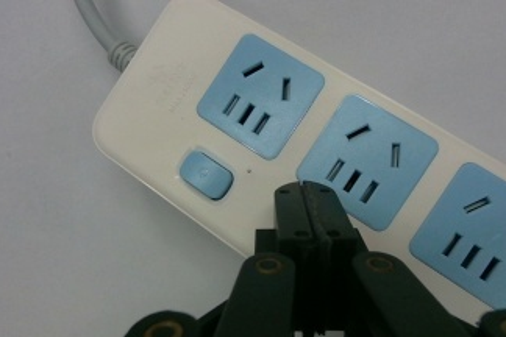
So how far away from us is the power strip in this picture? I need it in mm. Tell me briefly. -> The depth at the power strip is 117 millimeters.
How wide does the hand have to open to take the blue switch button? I need it in mm. Tell me briefly. -> The blue switch button has a width of 11 millimeters.
Longest visible extent of the blue switch button? I need it in mm. Answer in a sentence. -> The longest visible dimension of the blue switch button is 19 millimeters.
what is distance of the blue switch button to the camera
I need it in mm. Answer in a sentence. -> Relative to the camera, the blue switch button sits at a depth of 115 millimeters.
